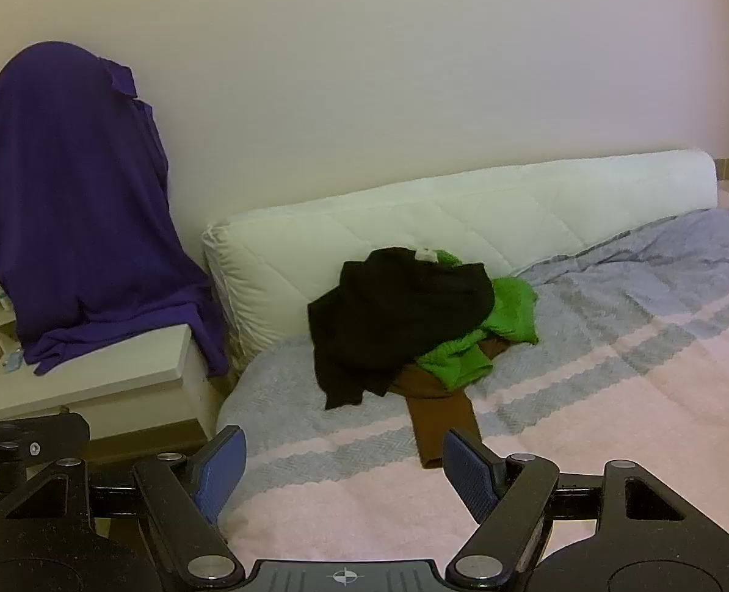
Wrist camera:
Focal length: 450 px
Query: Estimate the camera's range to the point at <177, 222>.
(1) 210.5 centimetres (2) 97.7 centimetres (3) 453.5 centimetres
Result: 2
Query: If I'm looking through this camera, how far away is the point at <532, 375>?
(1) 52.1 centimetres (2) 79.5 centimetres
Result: 2
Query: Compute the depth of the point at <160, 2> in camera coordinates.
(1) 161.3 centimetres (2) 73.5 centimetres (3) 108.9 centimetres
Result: 2
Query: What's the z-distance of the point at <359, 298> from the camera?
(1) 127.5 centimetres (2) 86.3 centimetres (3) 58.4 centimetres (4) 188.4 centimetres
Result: 2
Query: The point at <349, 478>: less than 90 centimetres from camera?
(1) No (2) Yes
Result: 2
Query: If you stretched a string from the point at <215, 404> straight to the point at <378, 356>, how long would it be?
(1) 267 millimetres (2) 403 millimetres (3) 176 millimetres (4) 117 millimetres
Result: 2
